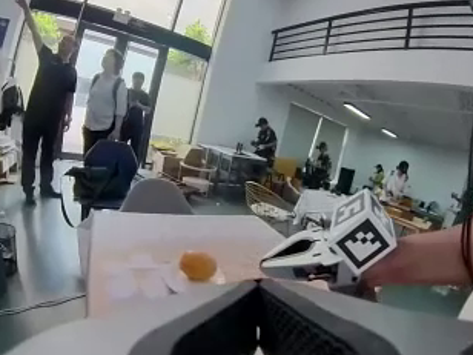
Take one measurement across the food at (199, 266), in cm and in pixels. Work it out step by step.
Actual span ≈ 9.4 cm
Opposite edges: (178, 266), (217, 266)
Apparent span = 217 - 178 = 39 px
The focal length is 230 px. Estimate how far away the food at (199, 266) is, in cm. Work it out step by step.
Depth = focal length × actual span / apparent span = 230 × 9.4 / 39 = 55.4 cm
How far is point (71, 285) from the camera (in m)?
1.175
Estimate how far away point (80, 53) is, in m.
3.132
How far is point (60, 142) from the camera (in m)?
3.258
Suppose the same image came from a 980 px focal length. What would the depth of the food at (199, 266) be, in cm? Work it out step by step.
Depth = focal length × actual span / apparent span = 980 × 9.4 / 39 = 236.2 cm
